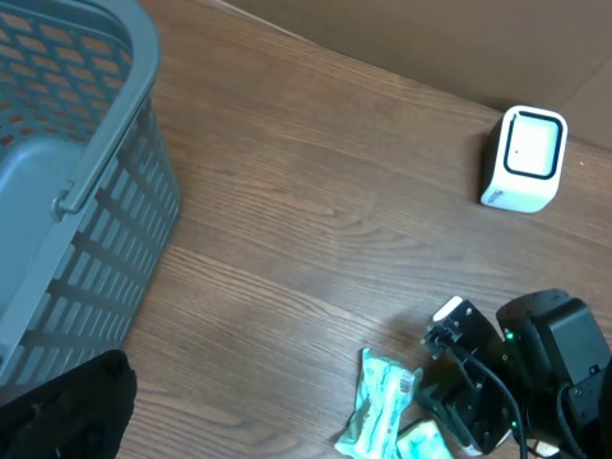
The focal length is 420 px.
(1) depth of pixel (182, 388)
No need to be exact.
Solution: Estimated at 50 cm.
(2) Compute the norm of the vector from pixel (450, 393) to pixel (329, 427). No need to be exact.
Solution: It comes to 16 cm.
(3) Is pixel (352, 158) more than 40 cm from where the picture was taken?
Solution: yes
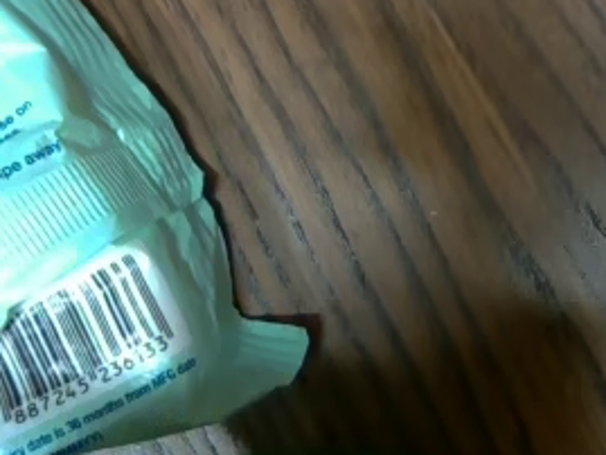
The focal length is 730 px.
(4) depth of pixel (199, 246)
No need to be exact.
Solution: Estimated at 11 cm.
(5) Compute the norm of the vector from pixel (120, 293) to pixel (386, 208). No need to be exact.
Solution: It comes to 4 cm.
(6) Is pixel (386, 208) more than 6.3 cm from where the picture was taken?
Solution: yes
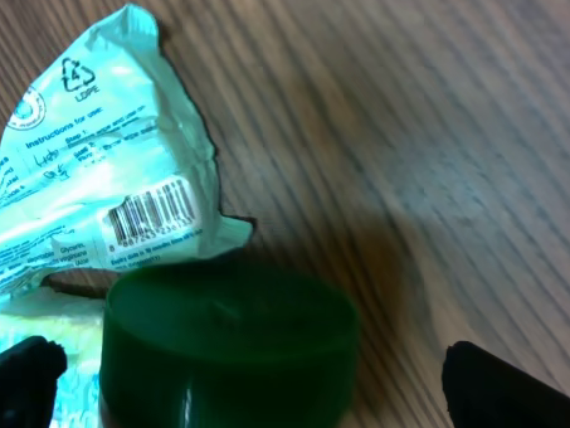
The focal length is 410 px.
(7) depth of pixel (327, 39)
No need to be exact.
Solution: Estimated at 13 cm.
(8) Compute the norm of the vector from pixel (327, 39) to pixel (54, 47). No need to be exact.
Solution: It comes to 10 cm.
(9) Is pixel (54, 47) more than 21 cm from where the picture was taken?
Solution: no
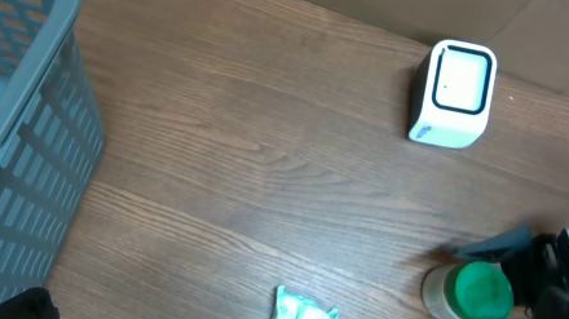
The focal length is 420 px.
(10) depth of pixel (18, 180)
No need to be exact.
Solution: Estimated at 31 cm.
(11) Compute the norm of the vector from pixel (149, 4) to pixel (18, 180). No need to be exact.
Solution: It comes to 39 cm.
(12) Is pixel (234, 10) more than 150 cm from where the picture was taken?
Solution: no
